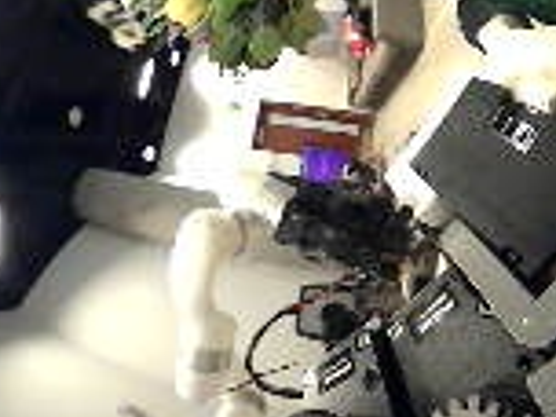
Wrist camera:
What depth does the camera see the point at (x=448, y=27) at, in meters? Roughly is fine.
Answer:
1.8
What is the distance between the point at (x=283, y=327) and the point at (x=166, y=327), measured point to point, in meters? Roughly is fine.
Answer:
1.0
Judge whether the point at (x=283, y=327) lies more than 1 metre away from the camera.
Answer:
yes
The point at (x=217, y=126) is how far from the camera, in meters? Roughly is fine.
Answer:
3.9
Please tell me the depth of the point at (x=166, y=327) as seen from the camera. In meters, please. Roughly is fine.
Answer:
2.1
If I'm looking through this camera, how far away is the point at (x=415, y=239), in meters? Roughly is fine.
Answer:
0.3
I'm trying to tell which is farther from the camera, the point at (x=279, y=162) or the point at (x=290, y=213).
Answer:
point at (x=279, y=162)
